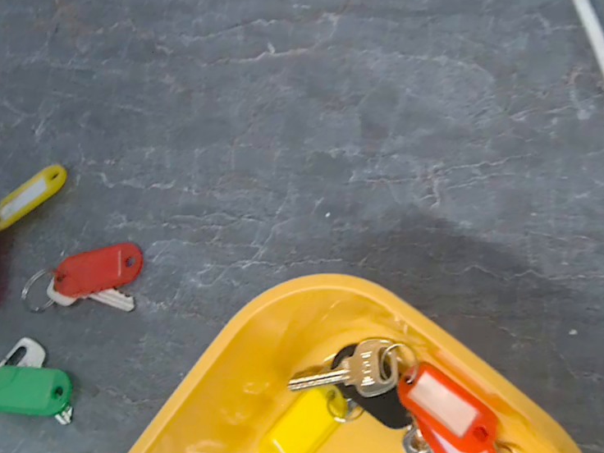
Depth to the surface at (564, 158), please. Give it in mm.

Around 261 millimetres

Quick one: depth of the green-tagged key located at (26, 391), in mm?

Around 326 millimetres

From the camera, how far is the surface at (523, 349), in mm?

Around 241 millimetres

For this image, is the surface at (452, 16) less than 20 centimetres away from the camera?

No

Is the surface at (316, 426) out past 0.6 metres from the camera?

No

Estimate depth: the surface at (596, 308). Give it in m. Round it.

Around 0.23 metres

